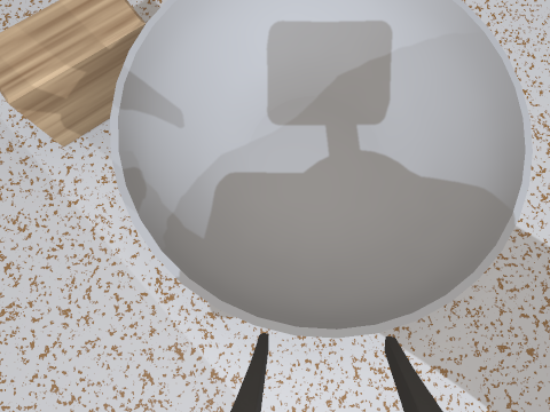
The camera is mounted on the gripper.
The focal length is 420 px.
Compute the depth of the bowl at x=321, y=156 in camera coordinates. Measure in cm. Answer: 20.9 cm.
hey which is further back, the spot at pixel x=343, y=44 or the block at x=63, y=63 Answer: The spot at pixel x=343, y=44.
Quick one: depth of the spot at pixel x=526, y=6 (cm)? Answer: 23.7 cm.
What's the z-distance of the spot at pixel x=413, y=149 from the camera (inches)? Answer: 8.2 in.
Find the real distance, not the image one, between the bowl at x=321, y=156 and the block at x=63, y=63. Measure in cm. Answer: 11.9 cm.
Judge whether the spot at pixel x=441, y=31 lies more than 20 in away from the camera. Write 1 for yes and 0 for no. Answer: 0
